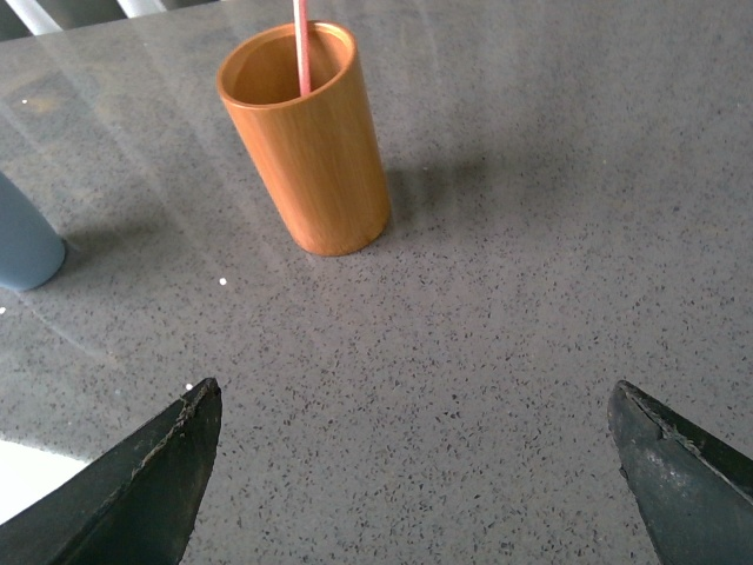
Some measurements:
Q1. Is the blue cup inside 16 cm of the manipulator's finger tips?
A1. Nope

